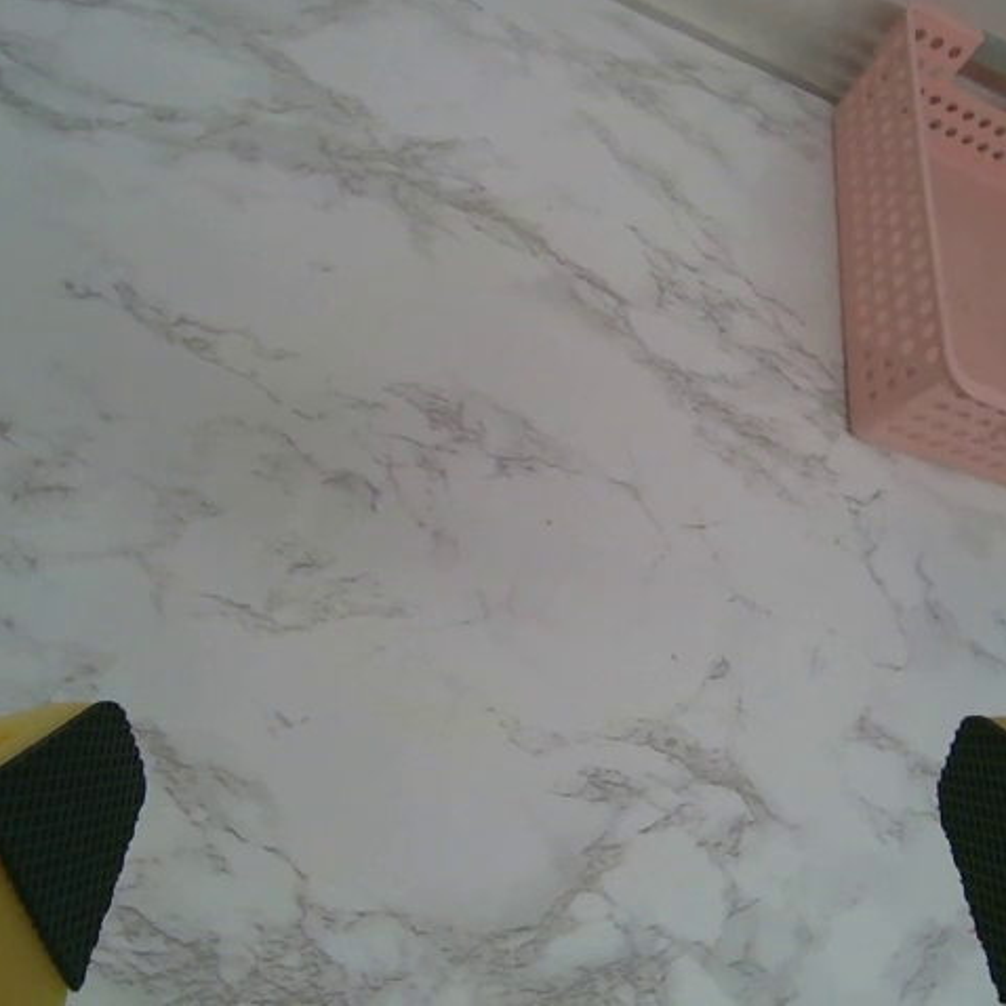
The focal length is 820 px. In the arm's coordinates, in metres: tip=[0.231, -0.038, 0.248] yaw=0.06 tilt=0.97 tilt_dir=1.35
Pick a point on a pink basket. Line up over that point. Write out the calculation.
Pink basket: at (874, 312)
Where the gripper would land: (301, 815)
Error right in the picture ≈ 0.284 m
Error up in the picture ≈ 0.274 m
Picture right, in the arm's axes = (cos(yaw), sin(yaw)) = (cos(0.06), sin(0.06)) = (0.998, 0.060)
Picture up, in the arm's axes = (-sin(yaw), cos(yaw)) = (-0.060, 0.998)
Move = error right × picture right + error up × picture up = 0.284 × (0.998, 0.060) + 0.274 × (-0.060, 0.998) = (0.267, 0.290) m
Target = tip + move = (0.231, -0.038) + (0.267, 0.290) = (0.498, 0.252) m
Distance to move = √(0.267² + 0.290²) = 0.394 m
Lined up before the move (within 0.02 m)? 0.394 ≥ 0.02, so no
